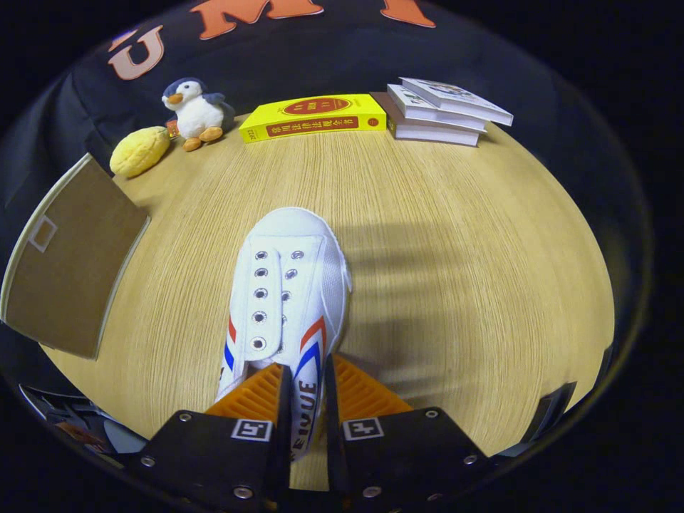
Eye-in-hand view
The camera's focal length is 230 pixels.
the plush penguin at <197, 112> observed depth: 32.5 cm
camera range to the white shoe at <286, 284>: 14.2 cm
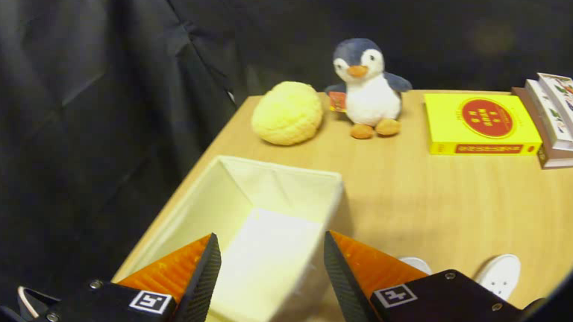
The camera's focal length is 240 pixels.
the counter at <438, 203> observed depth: 34.1 cm
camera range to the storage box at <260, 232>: 40.4 cm
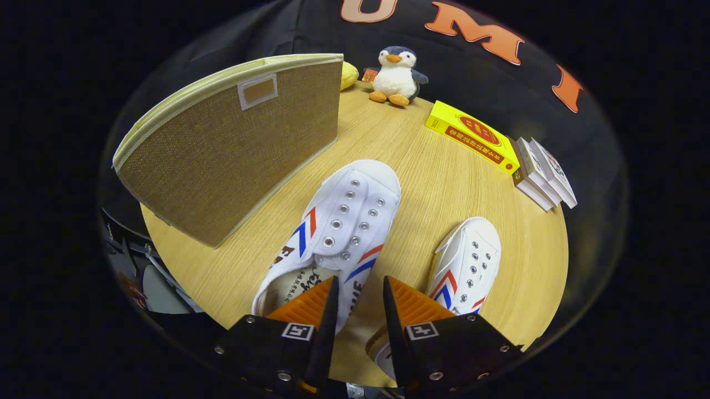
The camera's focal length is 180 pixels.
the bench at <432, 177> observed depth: 27.0 cm
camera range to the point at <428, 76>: 47.4 cm
